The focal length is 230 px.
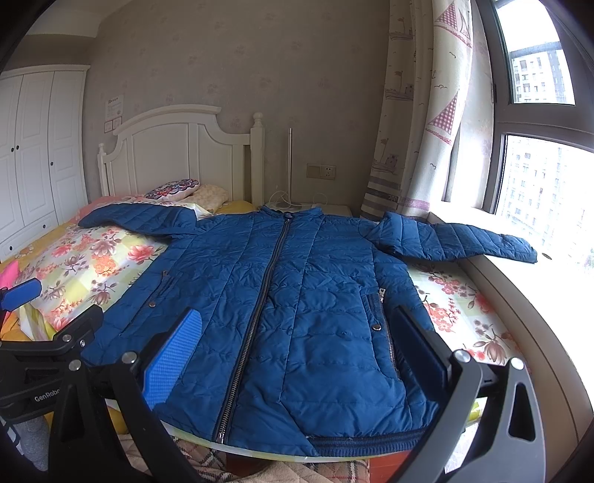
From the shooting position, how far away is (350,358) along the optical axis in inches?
9.30

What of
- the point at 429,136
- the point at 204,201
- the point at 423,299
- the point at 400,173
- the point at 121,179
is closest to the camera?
the point at 423,299

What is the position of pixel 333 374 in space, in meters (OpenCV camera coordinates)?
(0.038, 0.138, 0.213)

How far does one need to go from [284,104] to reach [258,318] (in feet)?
4.289

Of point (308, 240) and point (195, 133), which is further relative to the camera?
point (195, 133)

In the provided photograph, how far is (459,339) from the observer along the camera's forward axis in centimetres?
28.3

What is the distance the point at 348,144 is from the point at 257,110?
600 millimetres

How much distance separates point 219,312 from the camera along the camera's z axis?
1.020 feet

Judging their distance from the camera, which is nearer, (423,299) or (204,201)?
(423,299)

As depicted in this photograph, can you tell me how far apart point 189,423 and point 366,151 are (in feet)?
4.742

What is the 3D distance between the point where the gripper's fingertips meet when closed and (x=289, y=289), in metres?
0.242

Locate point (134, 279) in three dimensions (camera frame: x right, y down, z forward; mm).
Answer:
(-350, 76, 399)

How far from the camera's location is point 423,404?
0.173m

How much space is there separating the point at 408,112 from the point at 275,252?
3.012 ft

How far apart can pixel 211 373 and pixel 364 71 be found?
1535 millimetres

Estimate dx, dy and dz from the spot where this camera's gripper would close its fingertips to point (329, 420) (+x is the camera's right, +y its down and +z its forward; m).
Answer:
(0.028, 0.126, 0.036)

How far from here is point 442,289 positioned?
0.406 m

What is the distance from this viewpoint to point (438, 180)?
2.022 ft

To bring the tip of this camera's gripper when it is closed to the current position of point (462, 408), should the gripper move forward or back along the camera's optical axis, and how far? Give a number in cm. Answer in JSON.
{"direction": "back", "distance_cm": 9.0}

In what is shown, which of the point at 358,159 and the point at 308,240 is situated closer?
the point at 308,240

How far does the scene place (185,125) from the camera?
1255 mm

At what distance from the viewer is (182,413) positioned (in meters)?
0.165

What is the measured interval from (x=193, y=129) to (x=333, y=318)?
1.484m

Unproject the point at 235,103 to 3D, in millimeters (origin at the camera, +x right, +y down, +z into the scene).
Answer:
(-390, -890, 1220)

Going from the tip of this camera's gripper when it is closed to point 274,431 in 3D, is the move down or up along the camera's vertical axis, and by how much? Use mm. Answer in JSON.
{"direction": "down", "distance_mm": 134}

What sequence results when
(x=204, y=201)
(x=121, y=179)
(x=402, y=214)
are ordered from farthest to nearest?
(x=121, y=179)
(x=204, y=201)
(x=402, y=214)

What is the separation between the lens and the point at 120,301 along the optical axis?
0.307 m
